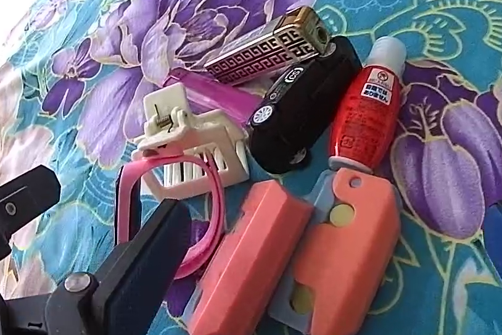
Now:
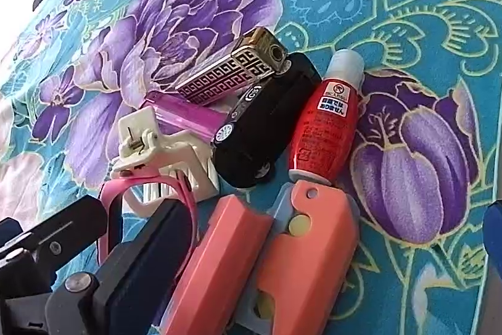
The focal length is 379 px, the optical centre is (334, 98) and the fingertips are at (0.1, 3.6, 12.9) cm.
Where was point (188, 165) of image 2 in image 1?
[218, 147]
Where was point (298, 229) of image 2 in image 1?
[340, 219]
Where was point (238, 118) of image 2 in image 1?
[279, 99]
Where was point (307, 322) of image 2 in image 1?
[346, 316]
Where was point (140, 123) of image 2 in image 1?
[168, 100]
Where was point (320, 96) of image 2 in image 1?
[363, 82]
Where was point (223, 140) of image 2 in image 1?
[262, 122]
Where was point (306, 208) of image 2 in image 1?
[349, 198]
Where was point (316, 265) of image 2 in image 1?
[358, 257]
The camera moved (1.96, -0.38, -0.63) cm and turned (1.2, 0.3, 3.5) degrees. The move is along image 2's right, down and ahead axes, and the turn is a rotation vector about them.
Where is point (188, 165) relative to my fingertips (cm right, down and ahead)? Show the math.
Same point in image 1: (218, 147)
Lens distortion: too large to triangulate
Estimated depth ≈ 17.0 cm
Right of the camera ≈ -7.0 cm
Down from the camera ≈ 3.2 cm
From the fingertips = (right, down, depth) − fingertips = (-7.0, 3.2, 17.0) − (0.1, 3.6, 12.9) = (-7.1, -0.4, 4.1) cm
Between the fingers? no
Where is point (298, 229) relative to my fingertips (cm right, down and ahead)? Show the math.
Same point in image 1: (340, 219)
Lens distortion: small
Corrected for the turn = (340, 219) rotated by (-1.2, -0.3, -3.5) degrees = (346, 227)
Parallax in x = 346 − 298 = 48 px
Pixels from centre = 346 − 334 = 12 px
Depth = (focal length × move right − pixels from centre × move ahead) / parallax = (379 × 1.96 − 12 × (-0.63)) / 48 = (742.84 − (-7.56)) / 48 = 750.4 / 48 = 15.6 cm
Right of the camera ≈ -1.5 cm
Down from the camera ≈ 5.7 cm
From the fingertips = (right, down, depth) − fingertips = (-1.5, 5.7, 15.6) − (0.1, 3.6, 12.9) = (-1.6, 2.1, 2.7) cm
Between the fingers? no
